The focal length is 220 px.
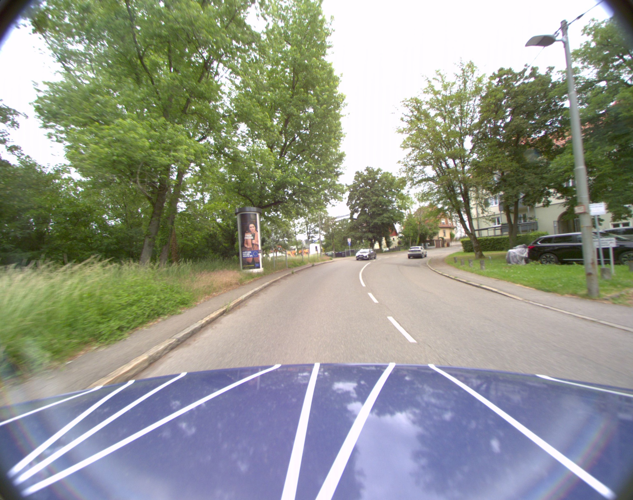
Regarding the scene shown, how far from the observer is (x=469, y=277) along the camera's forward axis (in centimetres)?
1121

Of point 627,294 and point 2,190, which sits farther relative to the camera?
point 2,190

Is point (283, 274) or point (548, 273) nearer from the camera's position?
point (548, 273)

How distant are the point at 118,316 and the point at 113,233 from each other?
57.3 feet

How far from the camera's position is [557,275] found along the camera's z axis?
934 cm

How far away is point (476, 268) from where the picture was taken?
1317 centimetres

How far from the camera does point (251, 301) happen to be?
24.2ft

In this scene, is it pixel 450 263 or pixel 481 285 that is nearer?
pixel 481 285

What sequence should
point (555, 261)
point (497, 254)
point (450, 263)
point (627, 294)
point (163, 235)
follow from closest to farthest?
point (627, 294), point (555, 261), point (163, 235), point (450, 263), point (497, 254)

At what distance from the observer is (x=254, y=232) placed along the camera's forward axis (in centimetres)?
1326

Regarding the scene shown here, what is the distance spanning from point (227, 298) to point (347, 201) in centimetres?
3969

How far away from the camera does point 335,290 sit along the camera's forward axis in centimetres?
905

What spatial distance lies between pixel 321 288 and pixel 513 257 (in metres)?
12.6

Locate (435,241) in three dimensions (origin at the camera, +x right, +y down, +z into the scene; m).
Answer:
(28.50, -2.67, 53.99)

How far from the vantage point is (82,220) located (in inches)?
698

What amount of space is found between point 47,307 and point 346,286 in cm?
862

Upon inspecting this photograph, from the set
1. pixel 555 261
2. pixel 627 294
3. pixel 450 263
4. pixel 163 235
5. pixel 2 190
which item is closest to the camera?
pixel 627 294

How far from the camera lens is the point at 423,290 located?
28.9 ft

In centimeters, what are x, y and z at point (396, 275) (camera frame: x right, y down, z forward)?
(481, 139, 1362)

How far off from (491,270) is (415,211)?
1748 inches

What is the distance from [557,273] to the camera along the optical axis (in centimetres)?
975

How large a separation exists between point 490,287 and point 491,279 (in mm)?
1920

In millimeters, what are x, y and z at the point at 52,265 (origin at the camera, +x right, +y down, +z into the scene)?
(-15876, 764, 13282)
